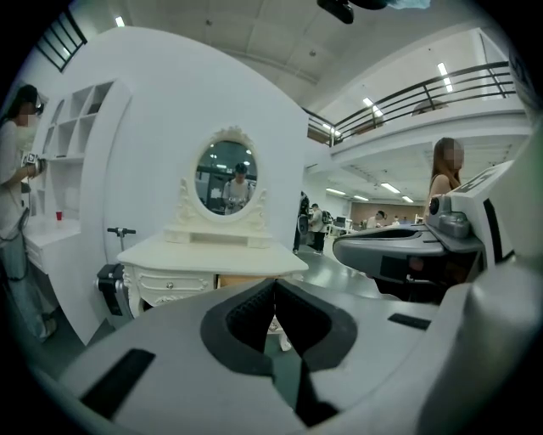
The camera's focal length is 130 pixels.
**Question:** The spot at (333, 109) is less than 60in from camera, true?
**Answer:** no

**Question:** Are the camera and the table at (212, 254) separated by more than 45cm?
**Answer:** yes

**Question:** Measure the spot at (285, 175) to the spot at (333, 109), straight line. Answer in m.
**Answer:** Best guess: 3.999m.

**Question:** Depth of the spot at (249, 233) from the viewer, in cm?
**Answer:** 88.1cm from the camera.

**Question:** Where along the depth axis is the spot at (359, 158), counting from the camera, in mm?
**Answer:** It's about 2650mm away.

